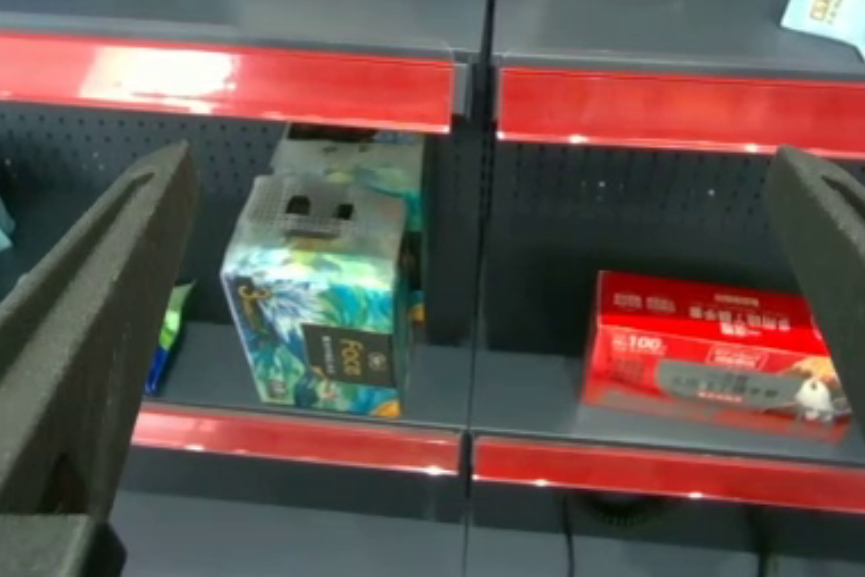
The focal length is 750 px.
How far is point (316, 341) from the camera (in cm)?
60.5
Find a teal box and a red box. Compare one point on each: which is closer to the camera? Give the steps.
Teal box: at (312, 269), depth ~ 56.3 cm
Red box: at (707, 350), depth ~ 62.5 cm
Compare the depths: 56.3 < 62.5
Closer to the camera: teal box
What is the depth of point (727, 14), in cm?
44.1
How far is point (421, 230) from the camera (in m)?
0.637
